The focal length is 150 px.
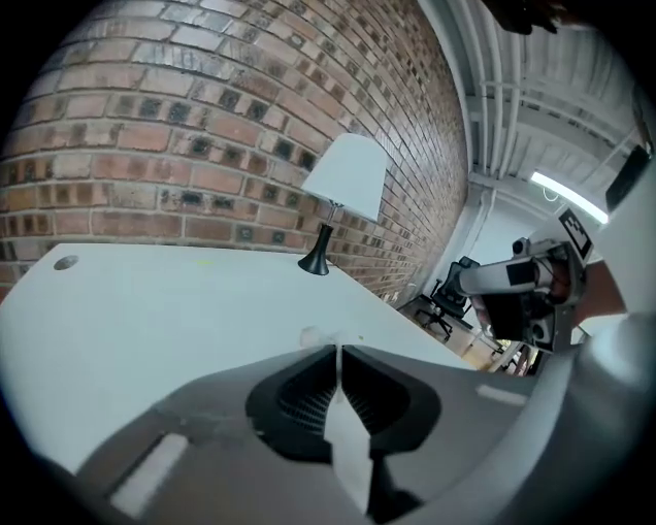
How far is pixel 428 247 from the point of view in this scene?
1.658 m

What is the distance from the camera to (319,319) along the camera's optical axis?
0.268m

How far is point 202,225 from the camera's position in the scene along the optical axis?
31.9 centimetres

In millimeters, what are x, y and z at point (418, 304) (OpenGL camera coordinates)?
(1712, -800, -2645)

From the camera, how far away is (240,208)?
0.363 m

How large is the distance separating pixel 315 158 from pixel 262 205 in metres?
0.209

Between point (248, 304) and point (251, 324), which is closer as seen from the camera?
point (251, 324)

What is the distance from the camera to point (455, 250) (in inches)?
99.20

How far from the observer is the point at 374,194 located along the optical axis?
347 mm

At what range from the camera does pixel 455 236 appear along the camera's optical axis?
251.4 centimetres

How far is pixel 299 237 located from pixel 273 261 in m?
0.140

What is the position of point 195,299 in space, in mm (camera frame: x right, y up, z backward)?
(-202, -55, -194)

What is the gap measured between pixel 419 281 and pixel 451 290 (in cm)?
55.3

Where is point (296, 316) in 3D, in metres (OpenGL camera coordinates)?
(-0.054, -0.091, -0.255)

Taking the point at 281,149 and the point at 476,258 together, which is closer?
the point at 281,149

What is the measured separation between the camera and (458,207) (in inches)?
79.72

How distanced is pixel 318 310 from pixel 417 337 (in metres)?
0.237

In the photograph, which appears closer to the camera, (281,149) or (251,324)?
(251,324)

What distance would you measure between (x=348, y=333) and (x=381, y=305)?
17.8 cm

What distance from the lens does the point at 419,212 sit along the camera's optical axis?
1.045 metres

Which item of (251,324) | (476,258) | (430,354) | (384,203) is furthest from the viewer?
(476,258)

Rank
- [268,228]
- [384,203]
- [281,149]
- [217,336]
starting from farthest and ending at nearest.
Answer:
[384,203], [268,228], [281,149], [217,336]

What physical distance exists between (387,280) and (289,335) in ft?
3.735
